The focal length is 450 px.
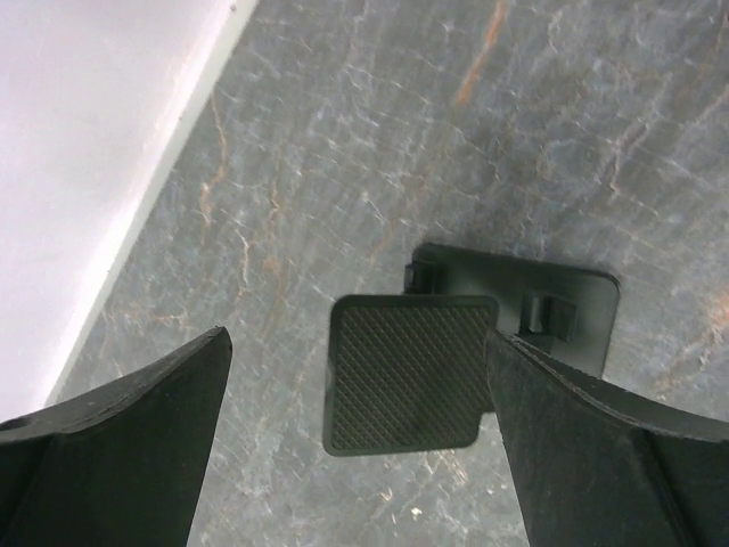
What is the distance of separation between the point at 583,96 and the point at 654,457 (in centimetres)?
20.2

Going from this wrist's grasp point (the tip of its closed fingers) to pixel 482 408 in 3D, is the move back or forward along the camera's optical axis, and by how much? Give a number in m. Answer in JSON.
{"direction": "forward", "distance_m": 0.037}

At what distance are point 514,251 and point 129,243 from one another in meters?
0.39

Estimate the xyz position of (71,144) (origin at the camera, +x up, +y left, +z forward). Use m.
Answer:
(0.106, 0.236, 0.358)

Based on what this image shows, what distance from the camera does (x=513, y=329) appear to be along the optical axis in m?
0.25

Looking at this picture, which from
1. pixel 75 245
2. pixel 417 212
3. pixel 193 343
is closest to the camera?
pixel 193 343

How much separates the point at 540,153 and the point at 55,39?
313 mm

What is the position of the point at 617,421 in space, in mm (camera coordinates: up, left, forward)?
(-24, -43, 73)

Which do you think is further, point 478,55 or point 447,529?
point 447,529

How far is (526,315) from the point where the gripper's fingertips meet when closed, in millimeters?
82

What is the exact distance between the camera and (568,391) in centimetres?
9.0

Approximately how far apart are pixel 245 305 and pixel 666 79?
31.8 centimetres

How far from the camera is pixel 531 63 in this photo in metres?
0.23

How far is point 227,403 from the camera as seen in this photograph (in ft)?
1.37

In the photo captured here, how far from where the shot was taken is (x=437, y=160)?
0.26 m

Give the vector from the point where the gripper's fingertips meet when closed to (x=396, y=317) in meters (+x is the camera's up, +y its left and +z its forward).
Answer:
(0.005, -0.015, 0.018)

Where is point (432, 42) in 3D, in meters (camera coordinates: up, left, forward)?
(0.132, -0.040, 0.252)

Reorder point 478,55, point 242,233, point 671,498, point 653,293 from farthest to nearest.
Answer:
point 242,233 → point 478,55 → point 653,293 → point 671,498

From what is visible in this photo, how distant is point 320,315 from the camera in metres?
0.33

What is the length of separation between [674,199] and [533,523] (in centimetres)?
17.0

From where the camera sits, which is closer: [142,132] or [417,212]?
[417,212]

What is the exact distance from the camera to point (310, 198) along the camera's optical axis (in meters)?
0.32

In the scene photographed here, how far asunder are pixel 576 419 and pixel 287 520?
0.39 metres

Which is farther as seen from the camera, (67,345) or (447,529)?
(67,345)

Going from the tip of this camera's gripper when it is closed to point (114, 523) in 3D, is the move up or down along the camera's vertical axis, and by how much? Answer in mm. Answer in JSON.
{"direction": "down", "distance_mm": 24}

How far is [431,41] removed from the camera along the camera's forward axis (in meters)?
0.25

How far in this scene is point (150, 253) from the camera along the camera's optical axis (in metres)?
0.44
